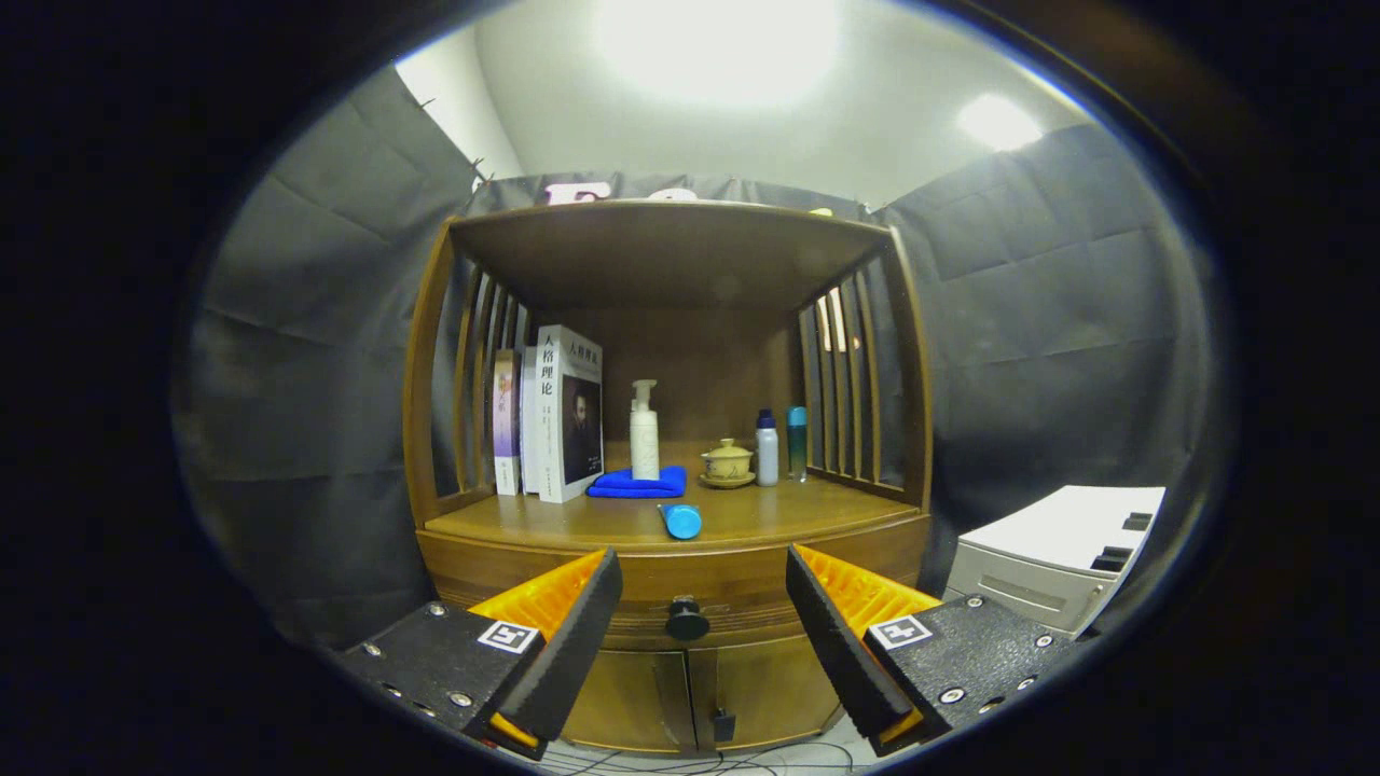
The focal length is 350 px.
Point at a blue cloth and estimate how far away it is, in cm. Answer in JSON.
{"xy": [616, 486], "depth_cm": 47.2}
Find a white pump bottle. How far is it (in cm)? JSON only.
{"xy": [644, 418], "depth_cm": 53.6}
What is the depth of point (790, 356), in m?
0.693
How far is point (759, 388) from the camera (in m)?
0.678
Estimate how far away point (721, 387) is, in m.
0.668
